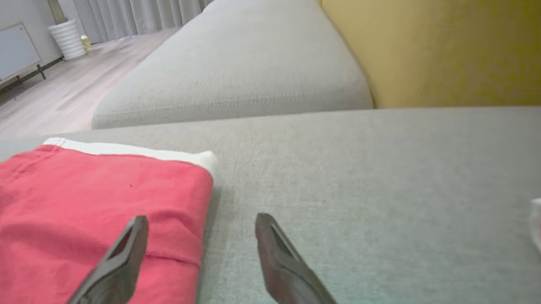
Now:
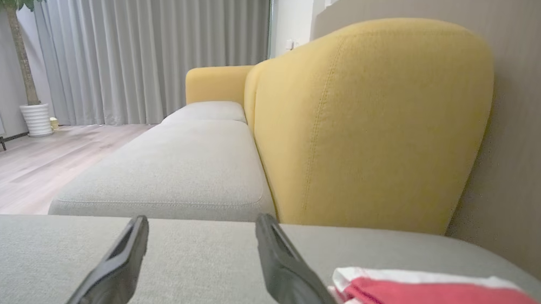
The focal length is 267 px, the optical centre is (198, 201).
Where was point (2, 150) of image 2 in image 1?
[43, 79]
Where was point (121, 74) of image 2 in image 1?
out of view
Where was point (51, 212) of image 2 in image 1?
[93, 128]
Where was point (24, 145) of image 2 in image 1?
[62, 70]
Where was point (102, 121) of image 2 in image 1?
[135, 31]
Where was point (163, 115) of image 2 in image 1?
[200, 8]
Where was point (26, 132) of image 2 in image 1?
[61, 57]
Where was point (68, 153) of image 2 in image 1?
[105, 72]
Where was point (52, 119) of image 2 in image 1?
[83, 38]
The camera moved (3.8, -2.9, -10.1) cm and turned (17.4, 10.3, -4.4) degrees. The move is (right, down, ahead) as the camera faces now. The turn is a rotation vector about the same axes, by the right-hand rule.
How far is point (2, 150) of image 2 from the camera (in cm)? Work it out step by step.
In image 1: (43, 79)
Lens distortion: small
Corrected for the turn = (43, 79) rotated by (-17.4, -10.3, 4.4) degrees = (-2, 146)
Disparity in x = -2 - 2 = -4 px, too small to triangulate
Depth ≈ 264.7 cm
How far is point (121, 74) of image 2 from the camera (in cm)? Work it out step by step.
In image 1: out of view, so can't triangulate
Depth ≈ 352.5 cm
